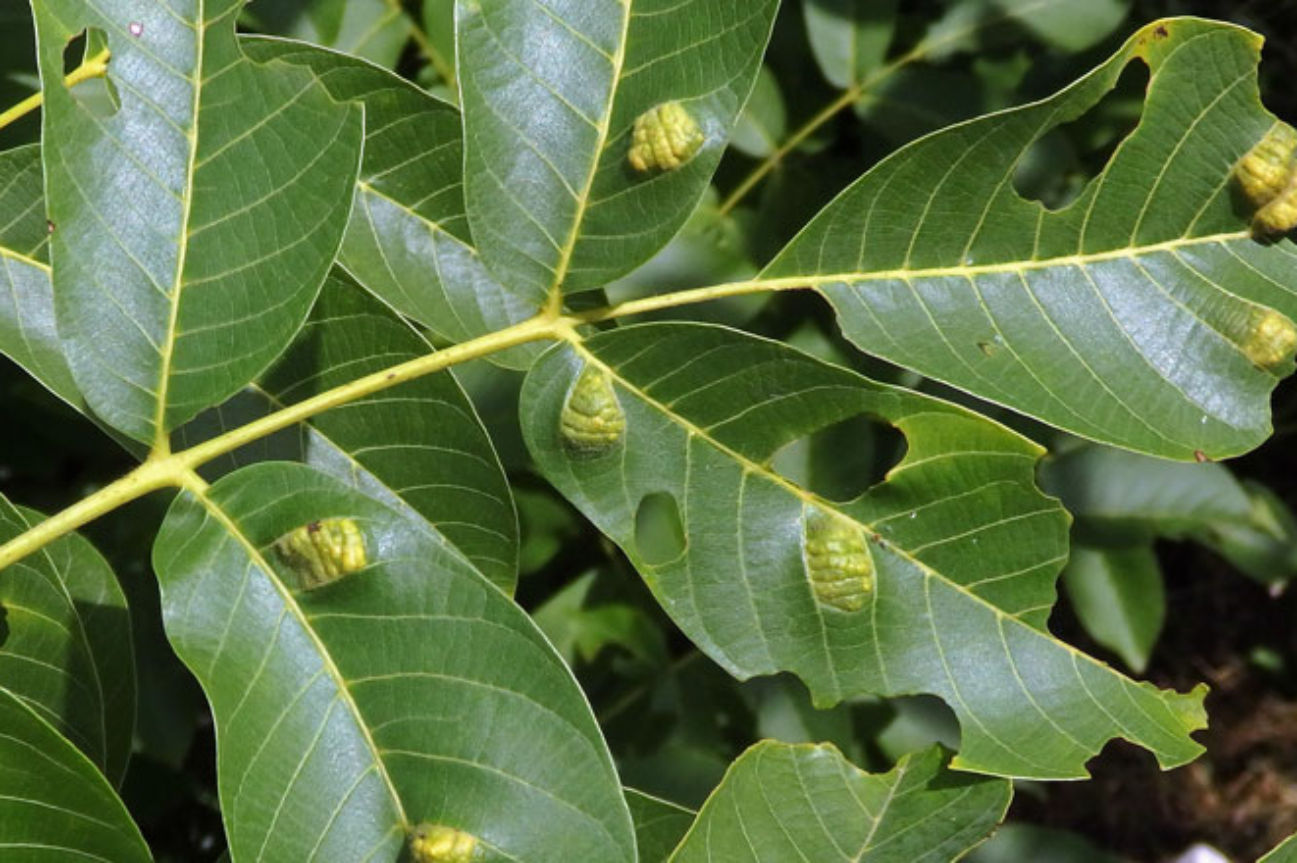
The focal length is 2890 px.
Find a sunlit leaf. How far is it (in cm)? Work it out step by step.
Position in the image: (842, 558)
Edges: (540, 359), (1195, 750)
Span in pixels = sqrt((1195 - 540)**2 + (750 - 359)**2) = 763 px
Actual span ~ 9.4 cm
Distance from the camera = focal length * actual span / span in pixels = 2890 * 9.4 / 763 = 35.6 cm
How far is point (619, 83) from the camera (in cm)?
35.3
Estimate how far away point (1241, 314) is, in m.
0.352
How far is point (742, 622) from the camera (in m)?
0.354
